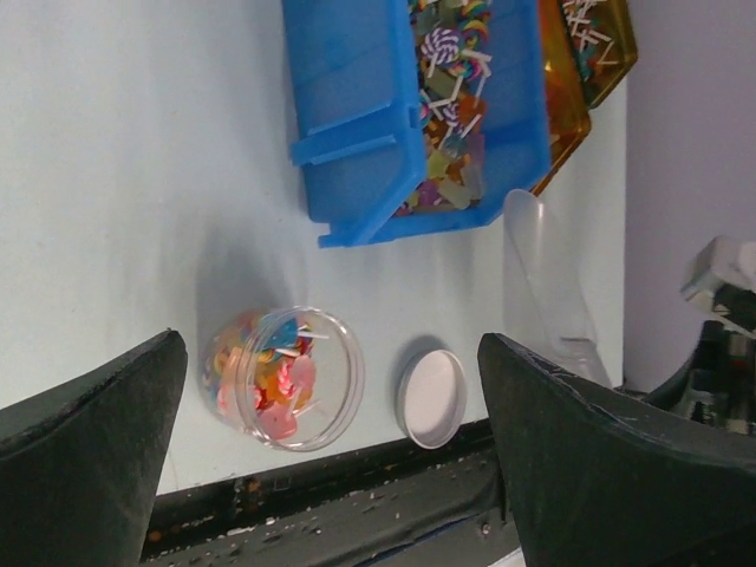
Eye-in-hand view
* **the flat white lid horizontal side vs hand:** right
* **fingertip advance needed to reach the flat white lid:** 129 mm
